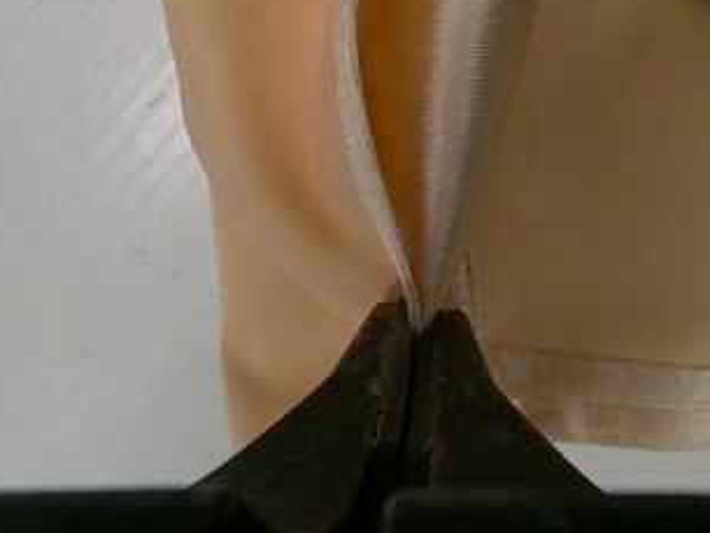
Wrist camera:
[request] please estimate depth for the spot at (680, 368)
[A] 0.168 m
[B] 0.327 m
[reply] A
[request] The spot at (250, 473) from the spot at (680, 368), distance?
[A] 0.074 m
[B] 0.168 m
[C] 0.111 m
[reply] C
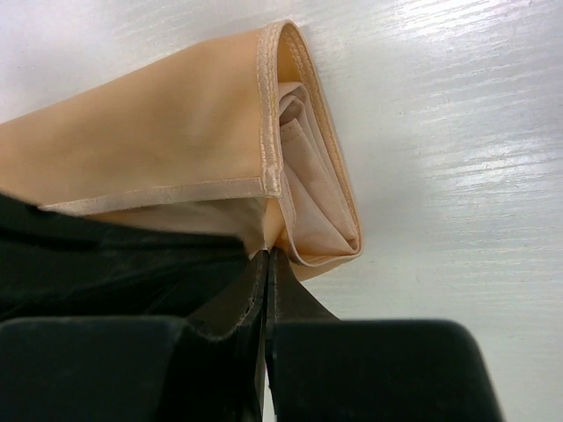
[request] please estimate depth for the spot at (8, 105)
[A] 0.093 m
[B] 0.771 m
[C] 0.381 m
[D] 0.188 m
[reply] D
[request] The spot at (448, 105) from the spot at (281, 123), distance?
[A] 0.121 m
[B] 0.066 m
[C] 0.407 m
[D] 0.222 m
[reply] B
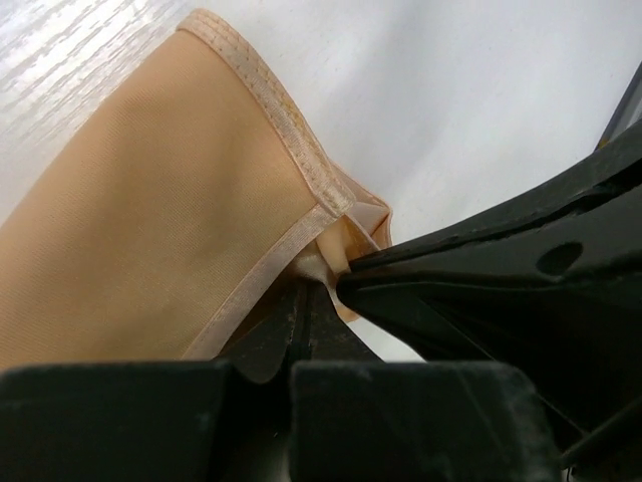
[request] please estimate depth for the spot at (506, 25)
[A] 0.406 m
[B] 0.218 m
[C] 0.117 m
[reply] B
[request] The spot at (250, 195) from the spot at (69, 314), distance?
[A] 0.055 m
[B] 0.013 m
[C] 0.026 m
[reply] A
